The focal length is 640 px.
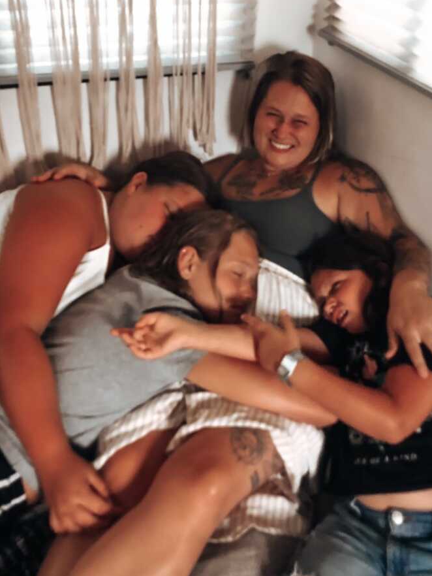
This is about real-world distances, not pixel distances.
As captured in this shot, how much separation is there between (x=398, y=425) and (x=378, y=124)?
787 millimetres

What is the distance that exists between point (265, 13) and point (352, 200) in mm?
575

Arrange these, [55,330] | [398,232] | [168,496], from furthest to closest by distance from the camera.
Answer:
[398,232]
[55,330]
[168,496]

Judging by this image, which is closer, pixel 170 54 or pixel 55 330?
pixel 55 330

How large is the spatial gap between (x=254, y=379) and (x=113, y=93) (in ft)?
2.71

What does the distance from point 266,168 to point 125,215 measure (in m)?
0.42

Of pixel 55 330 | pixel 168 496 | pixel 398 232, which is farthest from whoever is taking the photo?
pixel 398 232

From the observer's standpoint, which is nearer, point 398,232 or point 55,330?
point 55,330

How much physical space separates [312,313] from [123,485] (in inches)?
20.3

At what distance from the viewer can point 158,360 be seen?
119 cm

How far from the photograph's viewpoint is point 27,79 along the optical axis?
1.45m

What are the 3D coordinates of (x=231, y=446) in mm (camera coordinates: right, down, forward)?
(28, 279, 1153)

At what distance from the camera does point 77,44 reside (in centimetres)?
144

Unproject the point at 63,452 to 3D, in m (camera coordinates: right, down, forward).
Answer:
(-0.26, 0.28, 1.14)

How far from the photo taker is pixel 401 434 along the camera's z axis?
3.64ft

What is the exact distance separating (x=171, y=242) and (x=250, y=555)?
598mm

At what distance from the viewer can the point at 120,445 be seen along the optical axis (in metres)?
1.20

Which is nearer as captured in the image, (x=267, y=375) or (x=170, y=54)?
(x=267, y=375)

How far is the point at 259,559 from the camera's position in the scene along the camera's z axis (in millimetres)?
1139

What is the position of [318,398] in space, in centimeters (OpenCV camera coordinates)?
(18, 19, 114)

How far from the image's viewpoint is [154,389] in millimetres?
1216

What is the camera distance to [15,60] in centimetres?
148

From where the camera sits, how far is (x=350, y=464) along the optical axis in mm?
1212
